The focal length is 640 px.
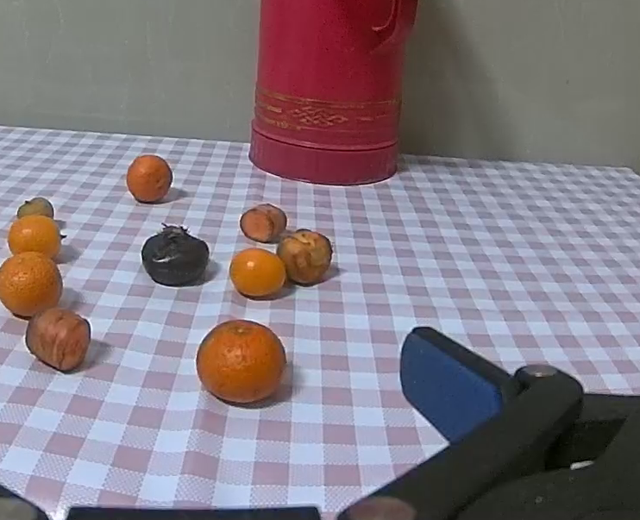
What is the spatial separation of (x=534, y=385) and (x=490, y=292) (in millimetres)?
345

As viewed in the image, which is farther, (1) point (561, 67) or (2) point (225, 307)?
(1) point (561, 67)

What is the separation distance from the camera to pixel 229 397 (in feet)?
0.955

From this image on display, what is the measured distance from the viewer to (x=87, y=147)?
62.8cm

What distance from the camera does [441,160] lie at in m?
0.708

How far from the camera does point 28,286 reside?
324 millimetres

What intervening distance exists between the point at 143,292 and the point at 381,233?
20.4 cm

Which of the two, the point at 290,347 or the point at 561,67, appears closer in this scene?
the point at 290,347

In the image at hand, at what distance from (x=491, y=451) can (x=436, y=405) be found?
4.9 centimetres

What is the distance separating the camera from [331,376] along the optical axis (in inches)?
12.93

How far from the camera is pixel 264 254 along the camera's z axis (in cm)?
38.7

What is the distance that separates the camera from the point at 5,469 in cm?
23.0

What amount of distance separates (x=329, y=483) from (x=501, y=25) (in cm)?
59.9

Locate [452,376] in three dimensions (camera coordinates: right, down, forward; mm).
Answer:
(26, 22, 119)

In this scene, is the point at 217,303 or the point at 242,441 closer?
the point at 242,441

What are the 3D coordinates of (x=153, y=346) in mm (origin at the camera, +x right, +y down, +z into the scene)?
(-87, 47, 332)

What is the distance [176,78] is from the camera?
0.702 meters
